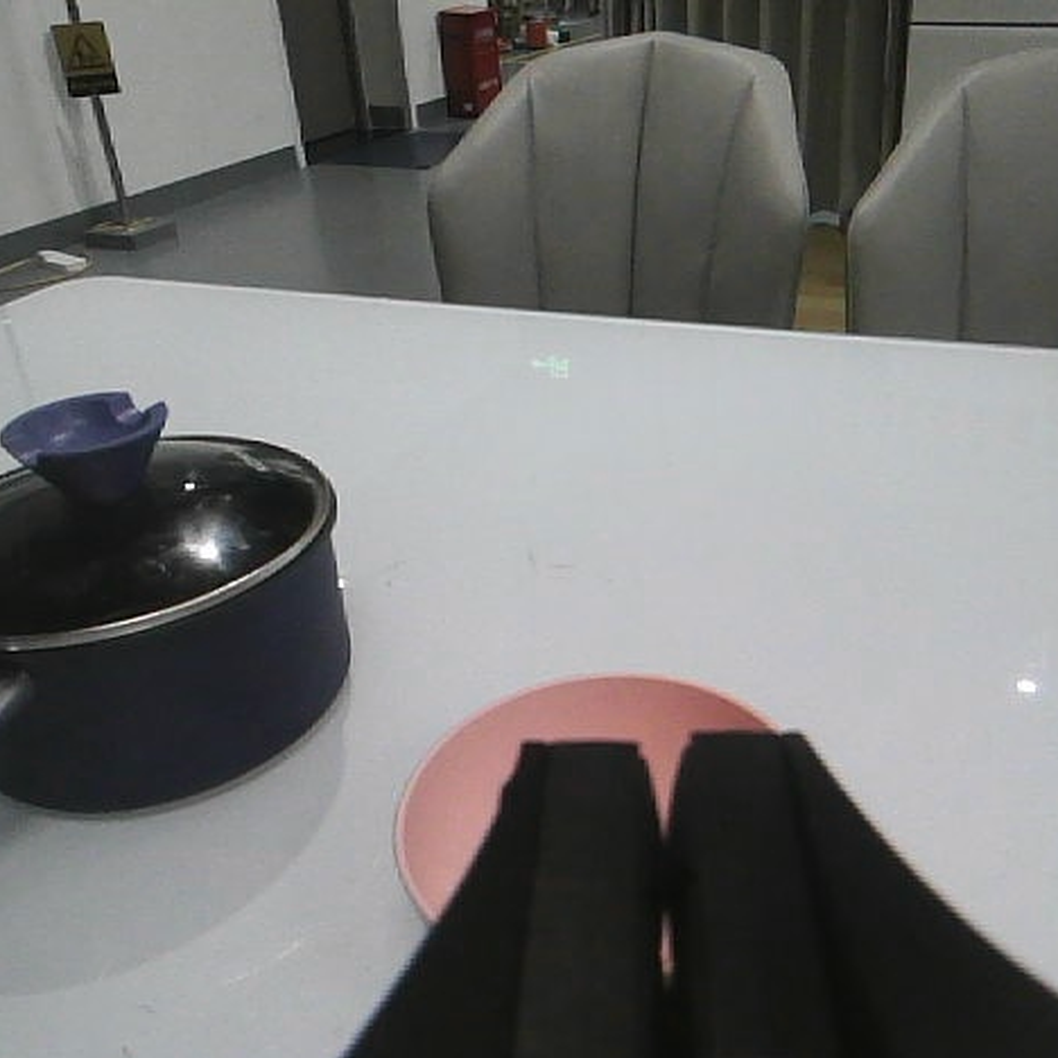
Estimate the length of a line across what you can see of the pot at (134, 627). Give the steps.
True span: about 16.0 cm
Edge pixels: (135, 408), (135, 808)
Span in pixels = 808 - 408 = 400 px
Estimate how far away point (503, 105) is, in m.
1.39
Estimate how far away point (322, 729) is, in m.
0.48
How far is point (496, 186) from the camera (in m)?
1.38
